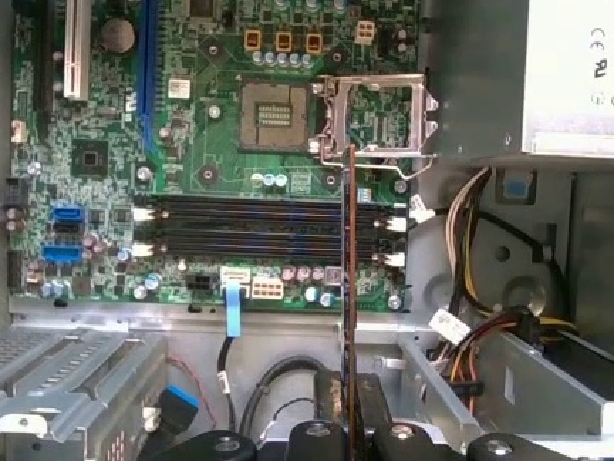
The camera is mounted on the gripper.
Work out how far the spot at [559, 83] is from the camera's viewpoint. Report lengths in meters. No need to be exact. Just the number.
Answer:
0.20
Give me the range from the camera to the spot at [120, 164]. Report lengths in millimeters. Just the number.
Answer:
340
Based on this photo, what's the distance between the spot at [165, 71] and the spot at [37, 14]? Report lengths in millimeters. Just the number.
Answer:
80
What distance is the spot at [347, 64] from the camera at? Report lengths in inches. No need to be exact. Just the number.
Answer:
13
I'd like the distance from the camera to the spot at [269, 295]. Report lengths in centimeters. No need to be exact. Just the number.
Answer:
34
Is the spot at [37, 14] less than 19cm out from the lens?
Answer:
no
